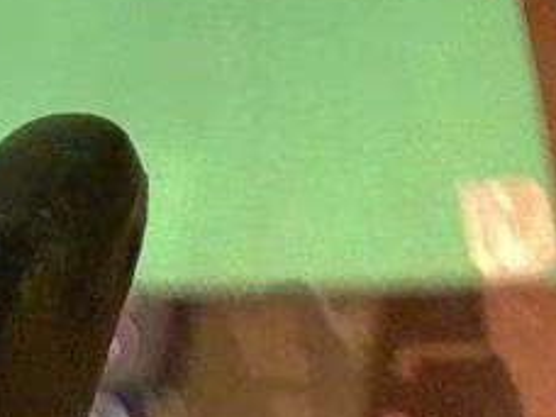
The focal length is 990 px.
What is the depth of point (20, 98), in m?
0.289
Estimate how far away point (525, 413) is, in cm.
79.0
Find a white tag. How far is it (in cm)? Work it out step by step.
Pixel: (506, 215)
Opposite edges: (464, 236), (553, 223)
Size in the image = √((553 − 464)² + (236 − 223)²) = 90 px
Physical size ≈ 2.5 cm
Distance from the camera = focal length × physical size ÷ size in the image = 990 × 2.5 ÷ 90 = 27.5 cm
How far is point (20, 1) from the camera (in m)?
0.311
